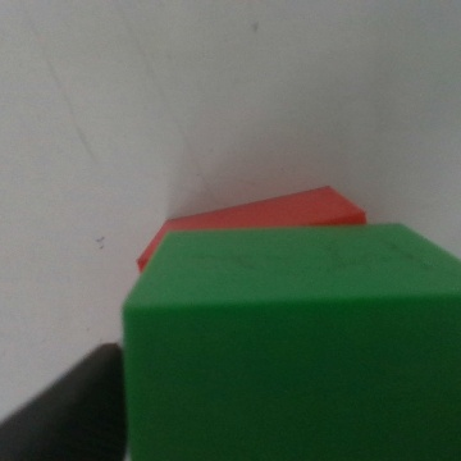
Query: The red cube seen at column 250, row 214 is to the right of the end effector, true? Yes or no?
Result: No.
Query: Tell me the sideways distance I'd have to cover to line up with the green cube seen at column 314, row 346. I need it in millimeters. Tell me briefly.
Result: Best guess: 2 mm right.
Query: in my own camera frame should I move up or down so I'm pointing straight at the green cube seen at column 314, row 346
Tell me briefly.
Result: Up, toward the green cube seen at column 314, row 346.
Query: Can you tell how far the green cube seen at column 314, row 346 is from the camera (millimeters)? Tell me briefly.
Result: Its depth is about 92 mm.
Query: As seen by the hand camera, should the hand move up or down to line up on the red cube seen at column 250, row 214? Tell me briefly.
Result: In the picture, up.
Query: How much approach distance remains between the fingertips and the red cube seen at column 250, row 214 (millimeters)? Tell me briefly.
Result: About 56 mm along the axis.
